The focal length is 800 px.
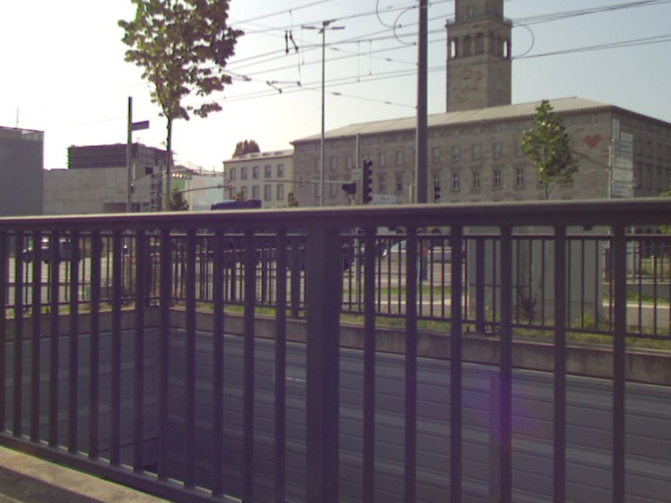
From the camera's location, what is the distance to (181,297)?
43.1ft

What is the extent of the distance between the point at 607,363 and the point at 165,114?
8.04m

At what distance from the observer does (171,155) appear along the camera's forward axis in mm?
12948

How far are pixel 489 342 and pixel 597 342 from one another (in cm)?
174

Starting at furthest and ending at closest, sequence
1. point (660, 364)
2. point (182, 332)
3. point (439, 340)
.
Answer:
point (182, 332) > point (439, 340) > point (660, 364)

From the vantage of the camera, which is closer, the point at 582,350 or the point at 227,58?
the point at 582,350

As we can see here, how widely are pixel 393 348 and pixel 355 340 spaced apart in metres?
0.53

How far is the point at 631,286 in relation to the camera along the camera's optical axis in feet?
5.58

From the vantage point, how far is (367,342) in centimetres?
893

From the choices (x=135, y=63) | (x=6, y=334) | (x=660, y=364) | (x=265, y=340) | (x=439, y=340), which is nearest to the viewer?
(x=660, y=364)

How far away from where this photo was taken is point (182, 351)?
10578mm

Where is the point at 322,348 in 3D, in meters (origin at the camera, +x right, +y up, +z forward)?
(-0.16, -1.07, 9.17)

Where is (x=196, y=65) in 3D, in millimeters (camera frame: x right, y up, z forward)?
(-2210, 2858, 12496)

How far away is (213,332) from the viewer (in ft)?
34.2

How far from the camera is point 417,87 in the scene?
27997 millimetres

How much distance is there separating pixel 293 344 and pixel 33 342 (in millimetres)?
3120

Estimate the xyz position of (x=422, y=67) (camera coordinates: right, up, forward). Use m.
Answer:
(2.95, 6.24, 28.15)

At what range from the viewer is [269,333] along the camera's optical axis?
9.79 meters

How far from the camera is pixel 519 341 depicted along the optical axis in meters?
7.87

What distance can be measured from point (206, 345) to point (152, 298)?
2.75m

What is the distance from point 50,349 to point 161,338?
1699 mm

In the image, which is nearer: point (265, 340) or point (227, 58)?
point (265, 340)

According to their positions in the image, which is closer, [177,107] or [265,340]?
[265,340]
